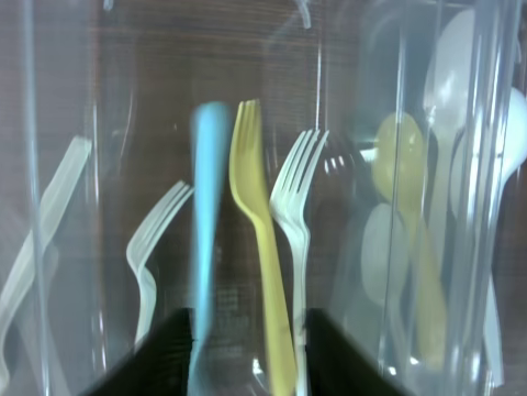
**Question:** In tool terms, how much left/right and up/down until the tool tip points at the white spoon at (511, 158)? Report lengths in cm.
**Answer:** Right by 15.8 centimetres, up by 0.0 centimetres.

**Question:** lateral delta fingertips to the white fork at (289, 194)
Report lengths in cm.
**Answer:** Right by 2.2 centimetres.

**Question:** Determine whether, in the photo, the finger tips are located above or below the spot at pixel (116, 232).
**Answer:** Below.

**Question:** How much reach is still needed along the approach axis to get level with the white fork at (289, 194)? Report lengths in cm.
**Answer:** Roughly 10.3 centimetres.

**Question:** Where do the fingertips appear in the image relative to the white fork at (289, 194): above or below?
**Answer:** Below.

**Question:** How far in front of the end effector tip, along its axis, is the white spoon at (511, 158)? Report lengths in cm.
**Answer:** Roughly 13.1 centimetres.

